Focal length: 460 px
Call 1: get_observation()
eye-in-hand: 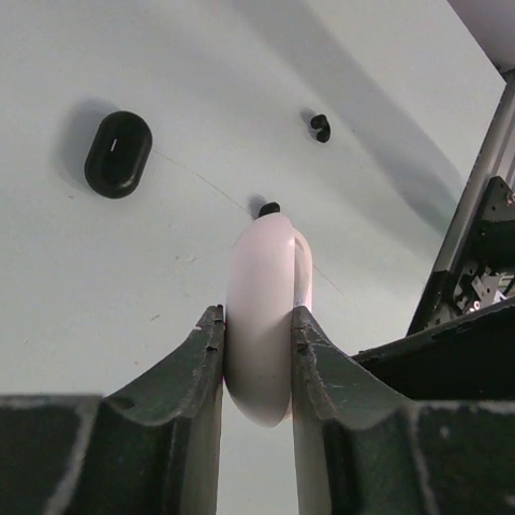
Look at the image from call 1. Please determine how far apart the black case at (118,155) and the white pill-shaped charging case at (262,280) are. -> 23.3 cm
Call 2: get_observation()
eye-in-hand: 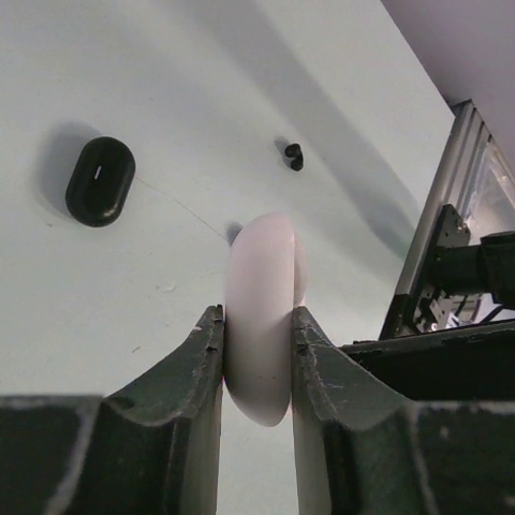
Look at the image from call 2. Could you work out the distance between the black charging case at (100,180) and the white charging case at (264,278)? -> 22.0 cm
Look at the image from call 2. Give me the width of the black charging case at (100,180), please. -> 3.8 cm
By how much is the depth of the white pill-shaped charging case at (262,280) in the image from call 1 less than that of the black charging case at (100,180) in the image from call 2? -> 18.1 cm
